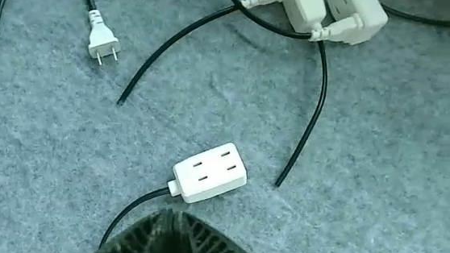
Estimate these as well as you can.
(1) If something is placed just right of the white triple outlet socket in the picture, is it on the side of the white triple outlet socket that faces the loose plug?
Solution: no
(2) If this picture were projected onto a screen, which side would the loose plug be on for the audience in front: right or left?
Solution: left
